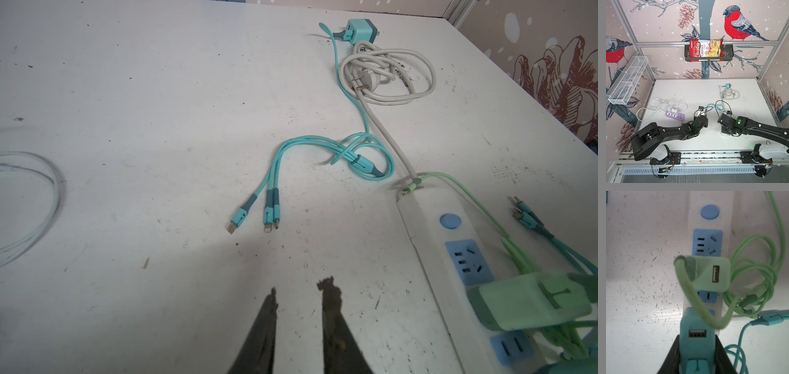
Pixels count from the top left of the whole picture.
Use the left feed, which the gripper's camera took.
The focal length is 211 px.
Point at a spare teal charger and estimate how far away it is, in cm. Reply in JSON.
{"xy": [361, 30], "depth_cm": 37.4}
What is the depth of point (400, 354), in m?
0.163
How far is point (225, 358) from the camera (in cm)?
14.3
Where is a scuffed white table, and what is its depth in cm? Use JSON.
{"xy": [130, 97], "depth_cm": 23.8}
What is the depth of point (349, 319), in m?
0.168
